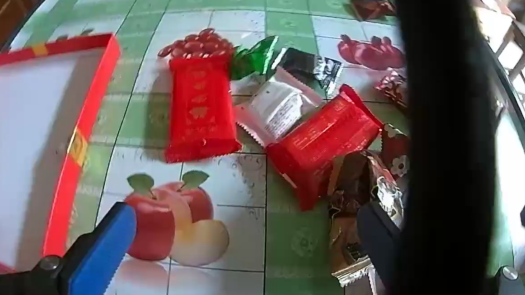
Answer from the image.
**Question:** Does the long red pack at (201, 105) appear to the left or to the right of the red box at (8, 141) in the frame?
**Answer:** right

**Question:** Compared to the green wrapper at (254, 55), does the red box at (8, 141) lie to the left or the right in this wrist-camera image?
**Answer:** left

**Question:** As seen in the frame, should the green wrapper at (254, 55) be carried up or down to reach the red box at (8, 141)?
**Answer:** down

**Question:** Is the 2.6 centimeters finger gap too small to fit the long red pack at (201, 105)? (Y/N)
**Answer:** Y

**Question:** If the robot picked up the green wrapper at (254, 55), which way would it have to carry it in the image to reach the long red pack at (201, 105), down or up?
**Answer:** down

